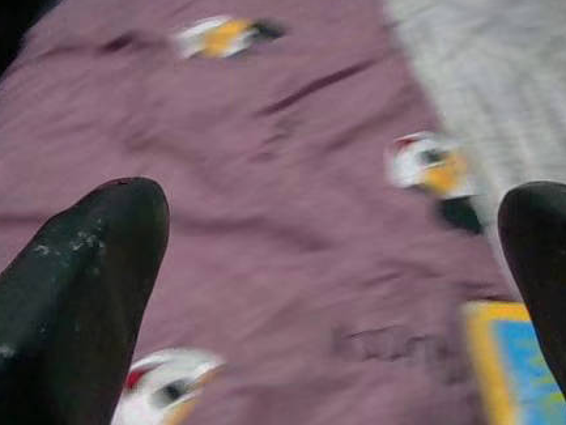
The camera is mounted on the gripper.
**Is it the case that the point at (12, 195) is closer to the camera than the point at (221, 77)? Return a boolean.**
True

**Quick one: depth of the point at (81, 123)? No need to be exact.**
Roughly 56 centimeters from the viewpoint.

**Compute the depth of the point at (179, 302) in camera coordinates. No need to be exact.**
Roughly 41 centimeters from the viewpoint.

**Camera-to-point at (25, 137) range? No need to be exact.**
About 55 centimeters from the camera.

**Distance of the point at (377, 20) from the lens? No need to be exact.**
Around 69 centimeters.

**Is it more than 100 centimeters from the camera to the point at (34, 59)? Return a boolean.**
False

**how far between the point at (179, 302) and the point at (377, 20)
No need to be exact.**
The distance is about 47 centimeters.

